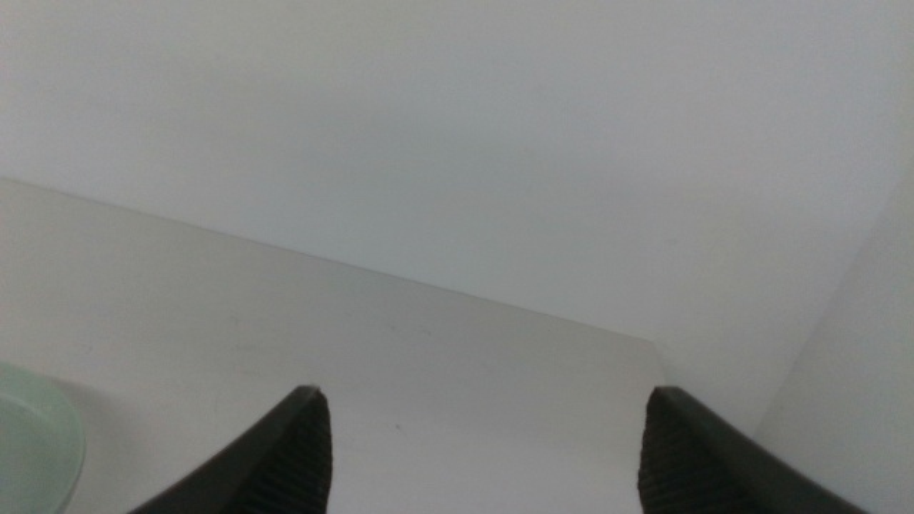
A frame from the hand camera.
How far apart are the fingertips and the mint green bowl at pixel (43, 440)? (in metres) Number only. 0.358
